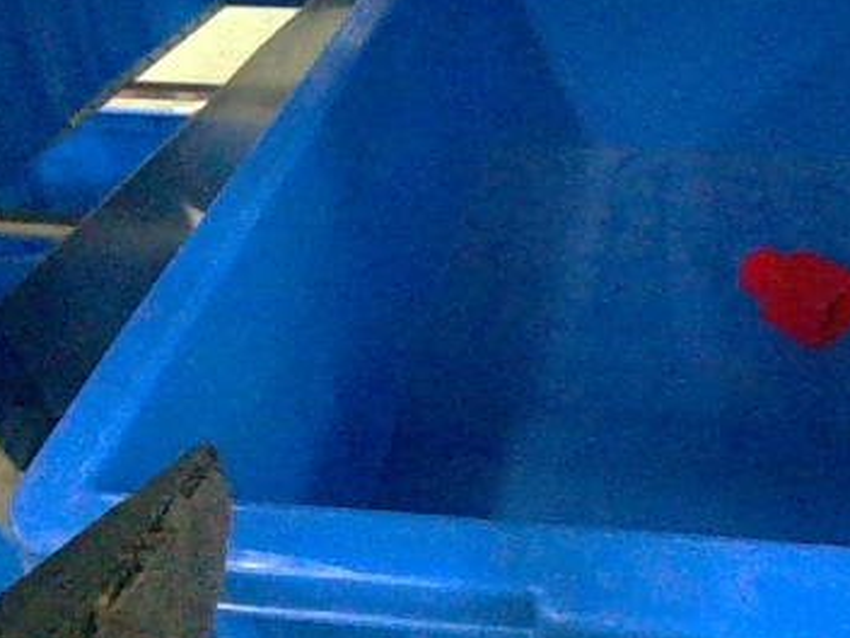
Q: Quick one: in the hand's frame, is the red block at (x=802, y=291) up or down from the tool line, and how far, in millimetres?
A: down 186 millimetres
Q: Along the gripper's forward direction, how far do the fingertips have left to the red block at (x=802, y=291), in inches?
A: 13.2 inches
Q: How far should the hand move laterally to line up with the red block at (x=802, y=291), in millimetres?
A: right 117 millimetres
